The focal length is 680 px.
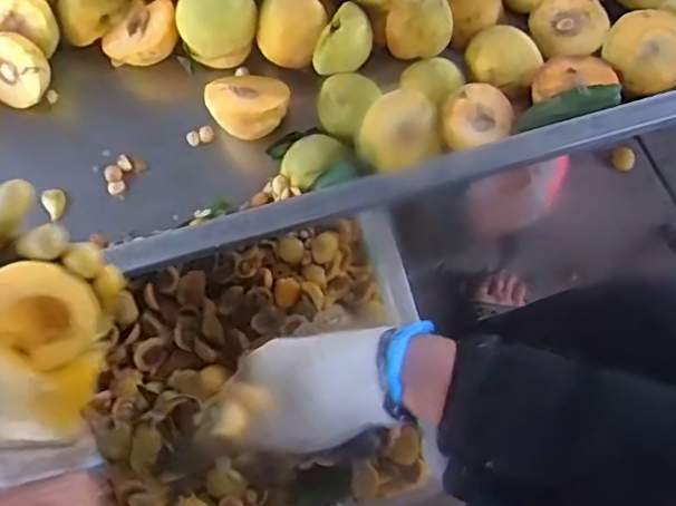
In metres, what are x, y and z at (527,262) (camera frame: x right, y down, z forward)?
(0.263, 0.013, 0.942)

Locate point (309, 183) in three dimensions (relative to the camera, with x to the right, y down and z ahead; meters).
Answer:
(-0.022, -0.055, 0.530)

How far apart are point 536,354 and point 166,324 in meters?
0.485

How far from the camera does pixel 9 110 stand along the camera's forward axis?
59.1 cm

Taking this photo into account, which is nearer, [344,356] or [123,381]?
[344,356]

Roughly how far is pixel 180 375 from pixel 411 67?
397mm

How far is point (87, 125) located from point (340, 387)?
34.7 cm

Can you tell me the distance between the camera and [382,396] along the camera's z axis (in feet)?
1.253

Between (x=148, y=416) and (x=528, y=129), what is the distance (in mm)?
472

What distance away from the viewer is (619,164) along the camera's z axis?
3.383ft

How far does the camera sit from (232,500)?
2.186ft

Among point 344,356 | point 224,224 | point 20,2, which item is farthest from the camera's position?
point 20,2

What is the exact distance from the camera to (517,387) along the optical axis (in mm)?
406

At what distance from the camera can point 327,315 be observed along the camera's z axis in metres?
0.758

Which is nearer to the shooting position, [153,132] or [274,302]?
[153,132]

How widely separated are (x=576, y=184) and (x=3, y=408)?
2.986ft

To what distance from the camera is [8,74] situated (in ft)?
1.855

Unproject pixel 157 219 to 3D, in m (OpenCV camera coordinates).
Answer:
(-0.147, -0.028, 0.550)

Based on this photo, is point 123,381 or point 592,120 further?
point 123,381

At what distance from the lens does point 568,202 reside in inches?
41.71

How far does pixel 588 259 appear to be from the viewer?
3.355 feet

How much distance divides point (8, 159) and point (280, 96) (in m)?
0.239

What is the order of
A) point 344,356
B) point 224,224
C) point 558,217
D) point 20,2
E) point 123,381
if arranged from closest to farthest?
point 344,356 → point 224,224 → point 20,2 → point 123,381 → point 558,217
